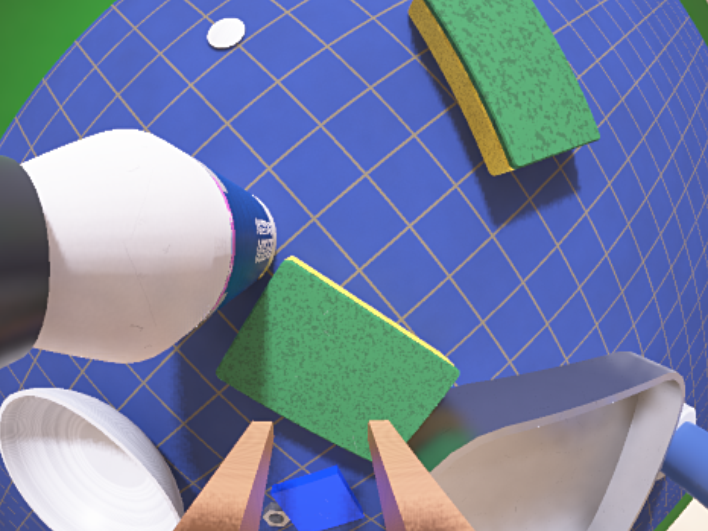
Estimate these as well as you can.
Q1. How far does the coin @ (227, 34) lie from the point of view of this shot? Round it.
A1. 0.15 meters

Q2. The sponge @ (333, 361): more than 0.07 meters from the lens or not? Write 1 for yes and 0 for no.
A2. 1

Q3. Distance of the bowl @ (88, 475) from the lens? Round it.
A3. 0.16 meters

Q4. How far is the tile @ (318, 501) from me, looking through this camera? Round it.
A4. 0.18 meters

Q5. The bin @ (550, 472) — depth? Round it.
A5. 0.20 meters

Q6. What distance is there between the tile @ (318, 501) and the nut @ (275, 518)? Round it.
A6. 0.04 meters

Q7. The nut @ (275, 518) and the bottle @ (104, 250): which is further from the camera?
A7. The nut

Q8. How far away from the viewer does the spot at (371, 104) sit? Round it.
A8. 0.17 meters

